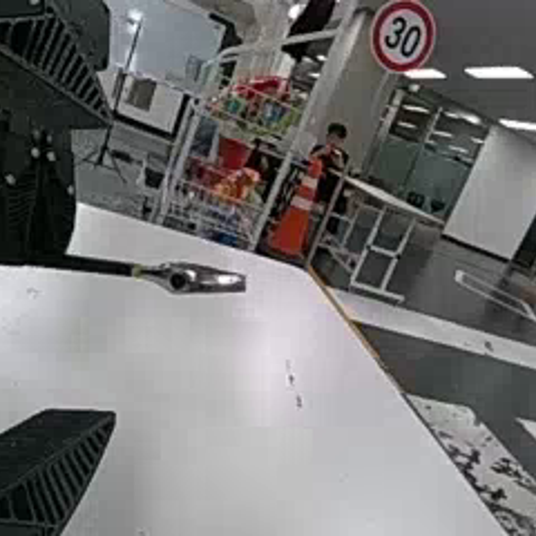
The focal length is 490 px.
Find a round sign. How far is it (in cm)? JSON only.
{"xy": [403, 27], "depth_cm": 306.4}
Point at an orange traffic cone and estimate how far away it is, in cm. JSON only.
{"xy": [286, 240], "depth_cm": 353.1}
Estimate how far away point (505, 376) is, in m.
3.15
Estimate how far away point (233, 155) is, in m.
1.73
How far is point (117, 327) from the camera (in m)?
0.44
